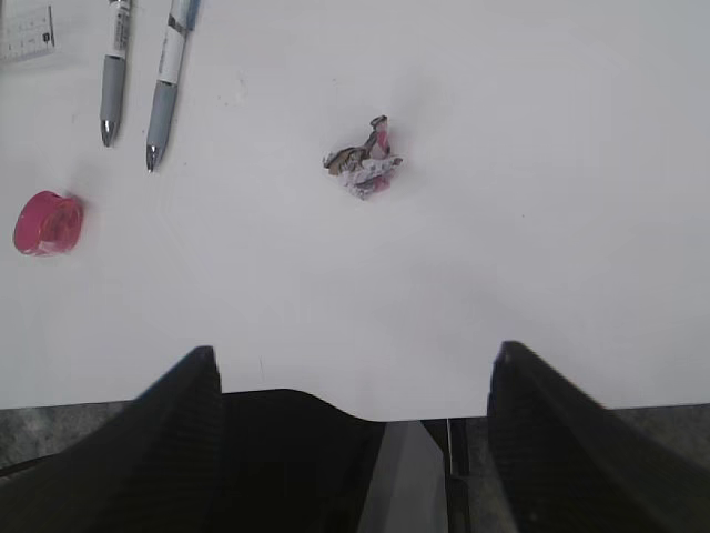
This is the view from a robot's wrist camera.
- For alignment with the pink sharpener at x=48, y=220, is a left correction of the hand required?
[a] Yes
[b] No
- [a] Yes
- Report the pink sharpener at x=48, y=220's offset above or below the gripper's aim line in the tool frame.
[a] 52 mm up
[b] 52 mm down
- [b] 52 mm down
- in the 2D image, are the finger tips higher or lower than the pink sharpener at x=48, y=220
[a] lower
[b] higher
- [a] lower
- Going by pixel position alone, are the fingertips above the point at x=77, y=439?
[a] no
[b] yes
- [b] yes
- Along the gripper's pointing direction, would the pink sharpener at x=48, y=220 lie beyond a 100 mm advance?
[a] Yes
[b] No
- [a] Yes
